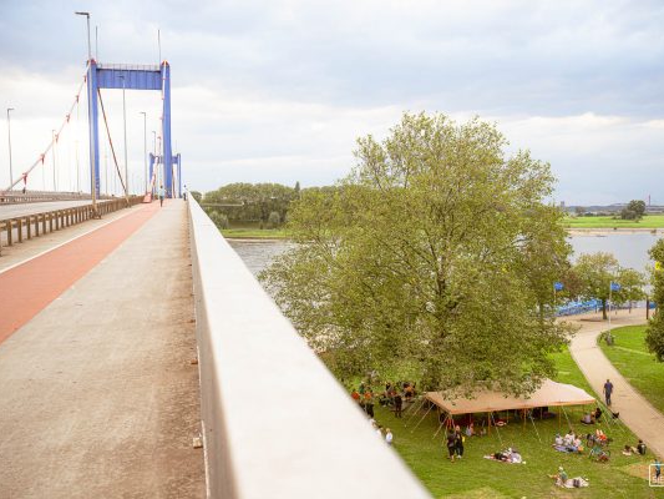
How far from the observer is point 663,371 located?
112 feet

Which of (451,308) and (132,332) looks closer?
(132,332)

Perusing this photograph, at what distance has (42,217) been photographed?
842 inches

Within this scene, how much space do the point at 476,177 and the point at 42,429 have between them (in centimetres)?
2391

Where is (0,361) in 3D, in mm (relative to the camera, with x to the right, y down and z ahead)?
(-2438, 821, 4382)

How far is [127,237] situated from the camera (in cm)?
1721

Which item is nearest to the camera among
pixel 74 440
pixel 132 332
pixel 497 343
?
pixel 74 440

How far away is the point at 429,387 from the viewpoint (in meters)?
24.9

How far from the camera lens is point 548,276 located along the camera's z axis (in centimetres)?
2616

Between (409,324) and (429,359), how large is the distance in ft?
7.19

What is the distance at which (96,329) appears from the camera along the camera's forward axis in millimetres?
5371

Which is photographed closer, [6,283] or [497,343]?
[6,283]

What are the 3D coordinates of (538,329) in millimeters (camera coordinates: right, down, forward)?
(8450, 3281, 23767)

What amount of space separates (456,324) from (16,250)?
1494cm

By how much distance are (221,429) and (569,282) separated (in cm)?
5724

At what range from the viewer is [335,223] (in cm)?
3160

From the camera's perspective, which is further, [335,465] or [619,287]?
[619,287]

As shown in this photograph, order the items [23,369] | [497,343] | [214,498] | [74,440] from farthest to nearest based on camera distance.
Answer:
1. [497,343]
2. [23,369]
3. [74,440]
4. [214,498]

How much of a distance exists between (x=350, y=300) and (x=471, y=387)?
666 centimetres

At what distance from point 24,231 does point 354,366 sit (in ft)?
47.1

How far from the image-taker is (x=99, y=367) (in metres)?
4.17

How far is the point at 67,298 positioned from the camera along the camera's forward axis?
706 centimetres

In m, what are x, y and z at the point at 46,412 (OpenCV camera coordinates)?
(-1.58, 0.90, 3.29)
